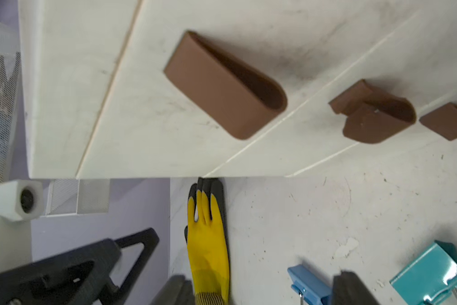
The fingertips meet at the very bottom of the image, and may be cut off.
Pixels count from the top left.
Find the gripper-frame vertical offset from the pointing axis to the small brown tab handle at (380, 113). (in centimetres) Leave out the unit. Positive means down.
-2.8

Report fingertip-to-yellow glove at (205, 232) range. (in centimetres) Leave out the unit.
43.4

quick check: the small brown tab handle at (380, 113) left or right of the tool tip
right

